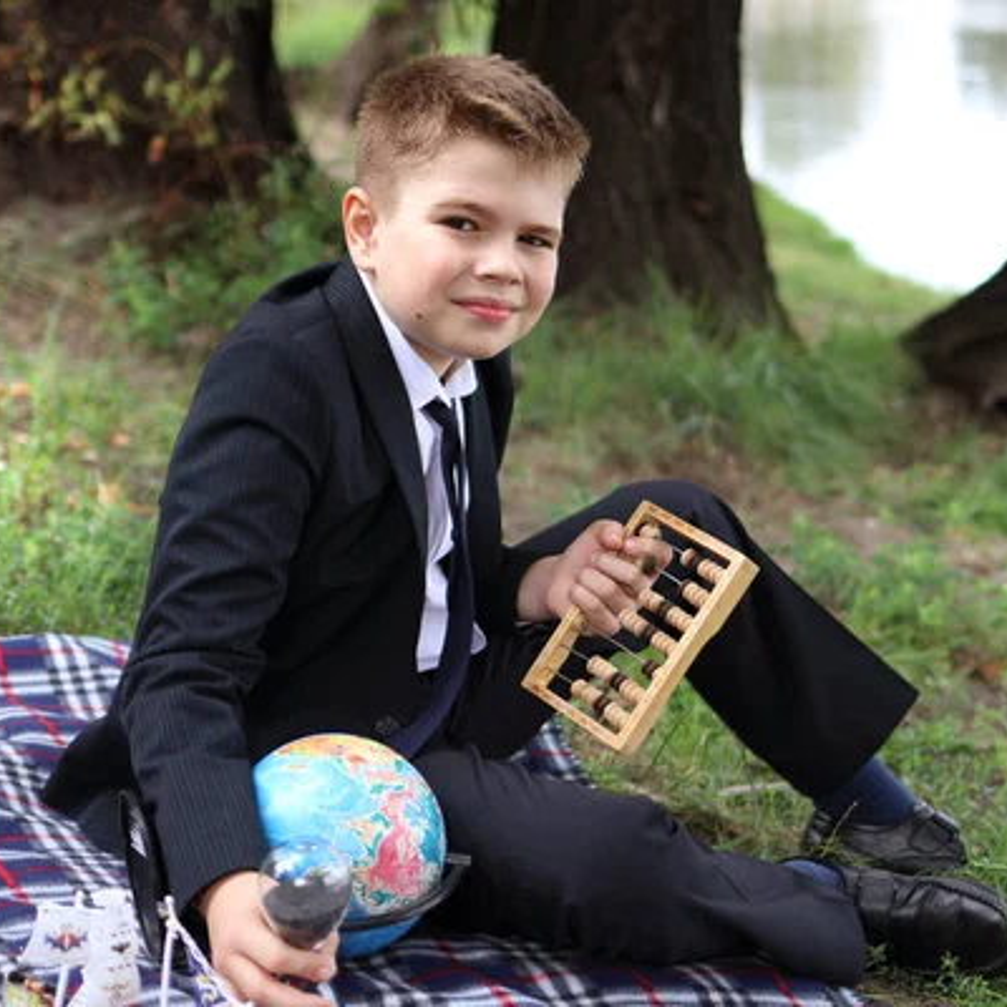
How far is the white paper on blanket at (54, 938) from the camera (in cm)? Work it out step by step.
Endpoints: (18, 956), (86, 956)
Real span ~ 9.3 cm
Span in pixels = 86 - 18 = 68 px
Focal length ~ 1760 px
Distance = focal length * real span / span in pixels = 1760 * 9.3 / 68 = 240.7 cm
